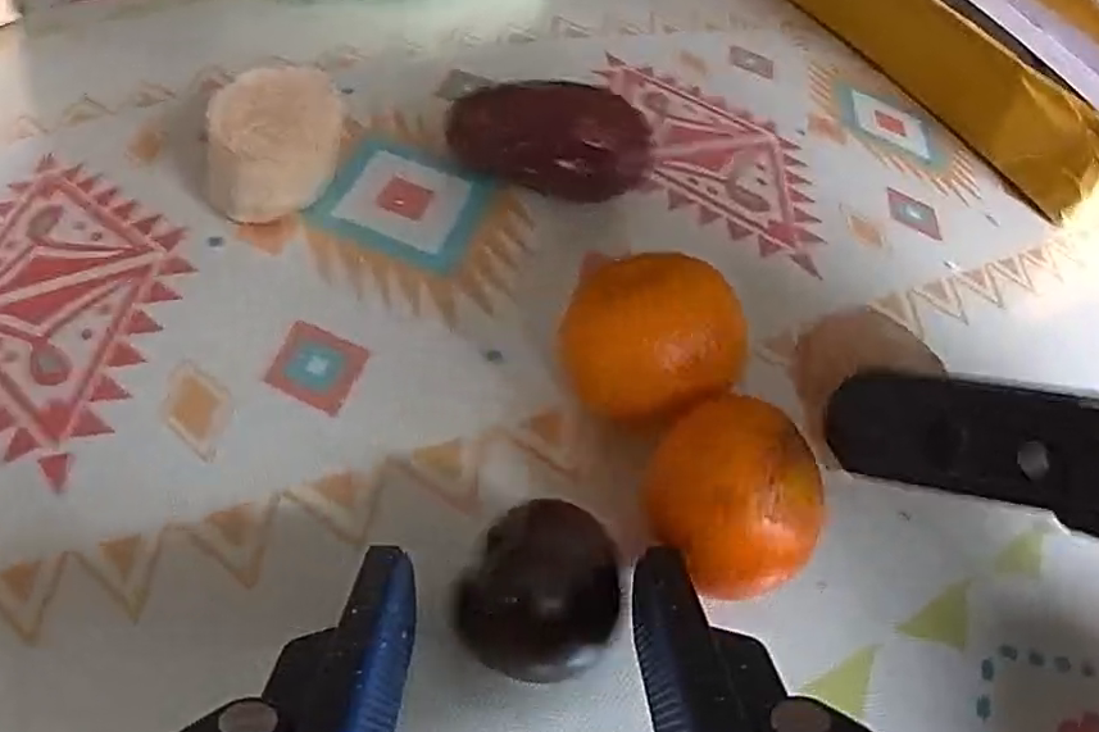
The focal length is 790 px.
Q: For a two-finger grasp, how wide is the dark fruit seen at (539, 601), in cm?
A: That'd be about 2.3 centimeters.
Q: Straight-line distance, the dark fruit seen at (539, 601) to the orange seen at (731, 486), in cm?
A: ~3.5 centimeters
